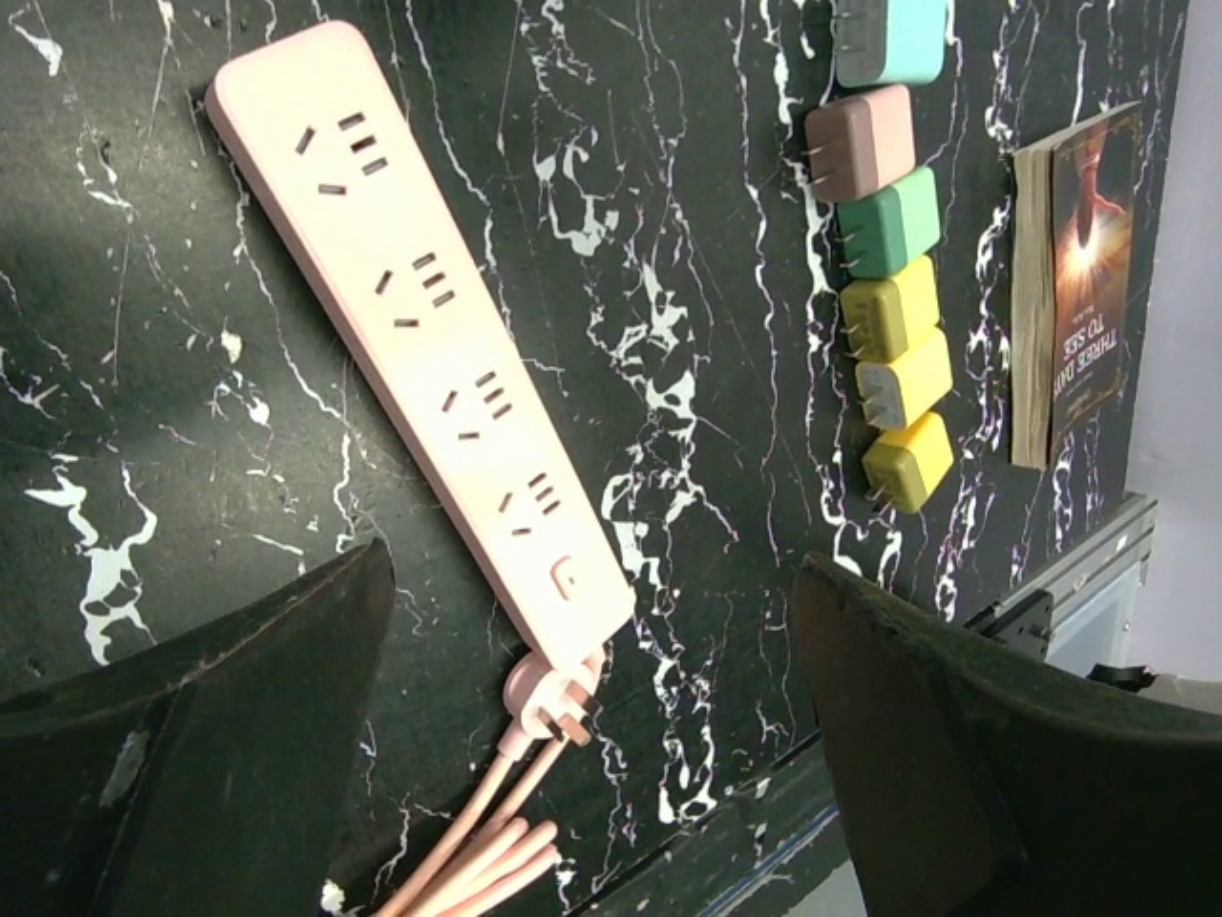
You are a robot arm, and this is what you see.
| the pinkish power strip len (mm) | 225 |
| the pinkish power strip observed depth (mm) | 196 |
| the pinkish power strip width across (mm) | 46 |
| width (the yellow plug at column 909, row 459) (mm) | 57 |
